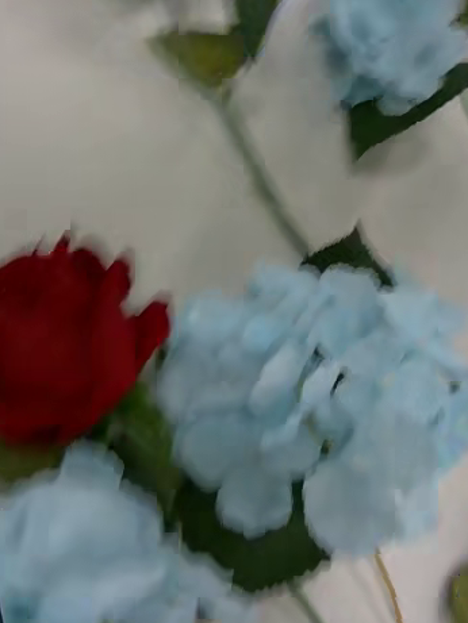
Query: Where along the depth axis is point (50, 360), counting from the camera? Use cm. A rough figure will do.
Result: 18 centimeters
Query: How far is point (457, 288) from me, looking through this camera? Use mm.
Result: 420 millimeters
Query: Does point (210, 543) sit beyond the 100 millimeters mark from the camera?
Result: yes
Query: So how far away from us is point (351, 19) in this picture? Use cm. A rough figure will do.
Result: 32 centimeters
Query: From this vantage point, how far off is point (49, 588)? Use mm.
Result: 157 millimeters
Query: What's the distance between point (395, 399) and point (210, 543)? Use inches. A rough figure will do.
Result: 4 inches
